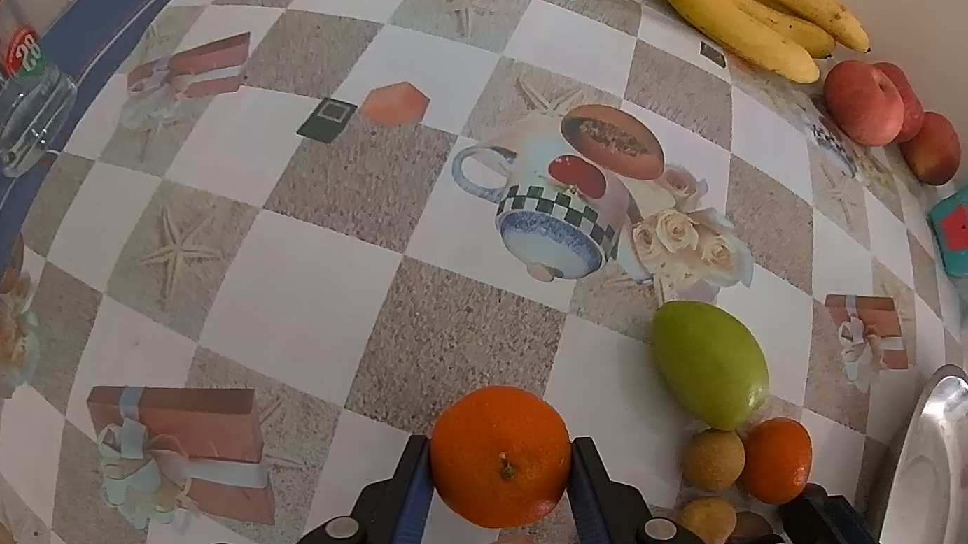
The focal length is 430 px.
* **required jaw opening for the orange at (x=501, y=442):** 3.5 centimetres
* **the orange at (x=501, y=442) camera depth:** 9.9 centimetres
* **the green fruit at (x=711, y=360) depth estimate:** 13.4 centimetres
